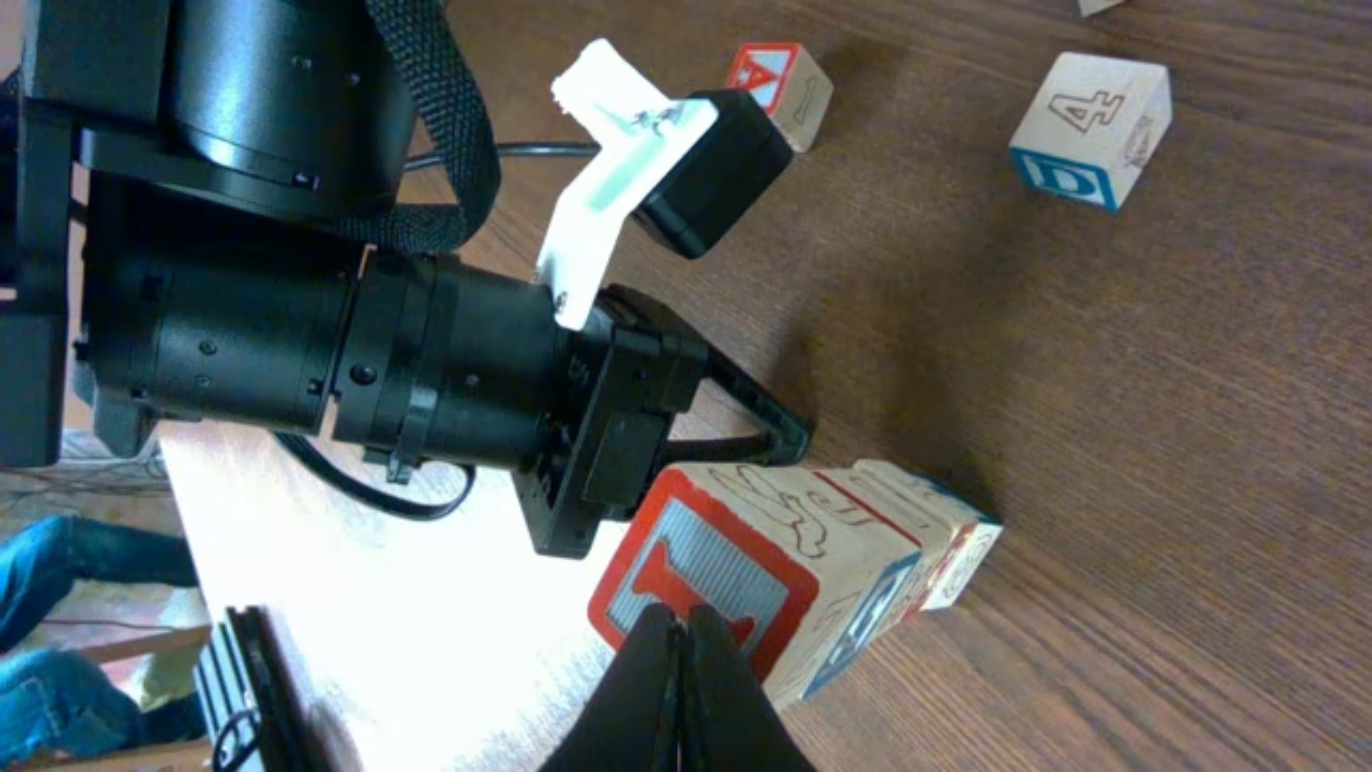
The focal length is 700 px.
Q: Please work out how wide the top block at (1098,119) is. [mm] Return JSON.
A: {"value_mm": 39}
